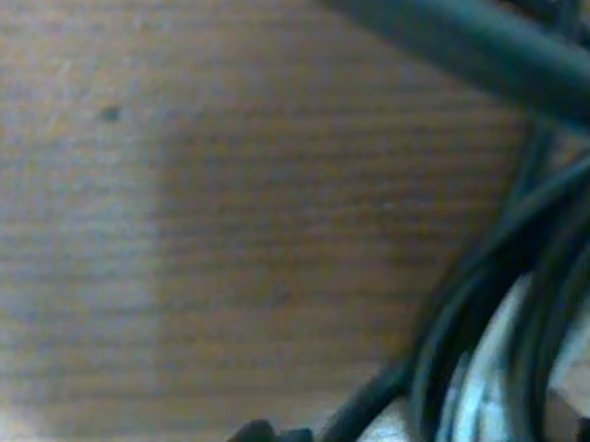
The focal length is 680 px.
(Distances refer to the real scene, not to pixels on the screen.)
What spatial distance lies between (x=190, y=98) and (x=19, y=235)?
0.110 ft

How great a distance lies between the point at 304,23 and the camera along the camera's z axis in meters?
0.110

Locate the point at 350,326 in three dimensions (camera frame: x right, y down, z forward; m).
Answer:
(0.010, 0.018, 0.113)

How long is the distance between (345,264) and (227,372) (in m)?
0.026

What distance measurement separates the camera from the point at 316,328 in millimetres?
113

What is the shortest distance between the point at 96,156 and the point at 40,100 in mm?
12

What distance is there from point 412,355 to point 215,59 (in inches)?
2.25

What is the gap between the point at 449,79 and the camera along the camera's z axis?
0.356ft

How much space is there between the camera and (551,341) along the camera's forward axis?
0.287 ft

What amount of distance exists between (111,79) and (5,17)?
0.018m

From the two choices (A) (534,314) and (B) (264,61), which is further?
(B) (264,61)

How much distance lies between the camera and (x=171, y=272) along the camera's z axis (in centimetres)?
11.4

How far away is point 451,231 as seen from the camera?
0.363 ft

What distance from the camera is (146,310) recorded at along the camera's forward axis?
0.377 ft

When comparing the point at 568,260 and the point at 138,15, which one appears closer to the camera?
the point at 568,260

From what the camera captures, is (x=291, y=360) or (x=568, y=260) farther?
(x=291, y=360)

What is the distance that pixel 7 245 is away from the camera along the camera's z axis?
0.115 m

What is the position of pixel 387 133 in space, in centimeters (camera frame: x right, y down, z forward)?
(1.5, -1.4, 11.0)

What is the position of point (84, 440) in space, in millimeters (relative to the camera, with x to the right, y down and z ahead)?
(-33, 35, 117)

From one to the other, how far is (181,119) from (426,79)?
40mm

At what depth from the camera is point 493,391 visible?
0.092 metres
